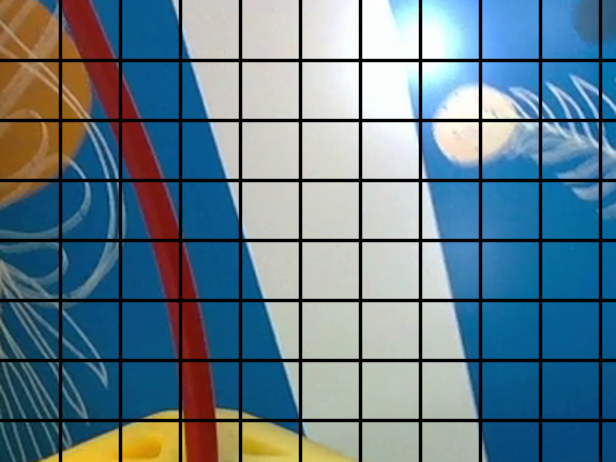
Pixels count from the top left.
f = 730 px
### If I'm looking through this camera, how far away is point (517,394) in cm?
about 54.5 centimetres

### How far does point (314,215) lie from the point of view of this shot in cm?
about 48.7 centimetres

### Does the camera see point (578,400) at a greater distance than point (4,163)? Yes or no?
yes

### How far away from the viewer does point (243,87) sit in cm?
about 45.1 centimetres

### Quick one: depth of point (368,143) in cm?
about 46.8 centimetres

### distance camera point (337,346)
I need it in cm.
about 52.7 centimetres

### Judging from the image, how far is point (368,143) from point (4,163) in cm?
about 24.2 centimetres

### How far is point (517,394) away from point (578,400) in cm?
about 4.1 centimetres

